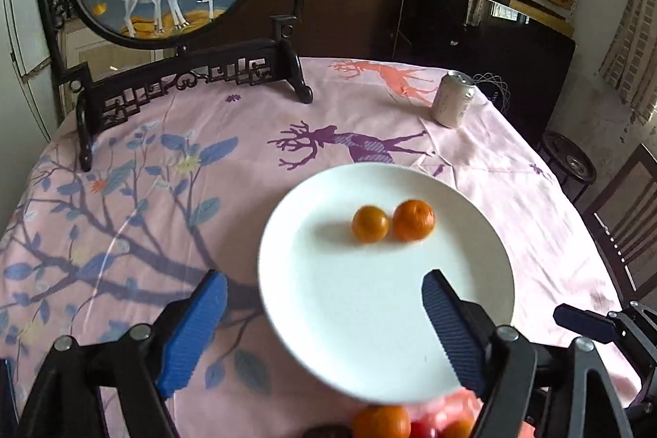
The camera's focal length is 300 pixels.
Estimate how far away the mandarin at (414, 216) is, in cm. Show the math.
Actual span ≈ 4.1 cm
Edge pixels: (414, 199), (414, 240)
Span in pixels = 240 - 199 = 41 px
Depth = focal length * actual span / span in pixels = 300 * 4.1 / 41 = 30.0 cm
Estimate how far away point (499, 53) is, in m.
1.031
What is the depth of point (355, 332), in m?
0.236
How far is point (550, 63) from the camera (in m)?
1.030
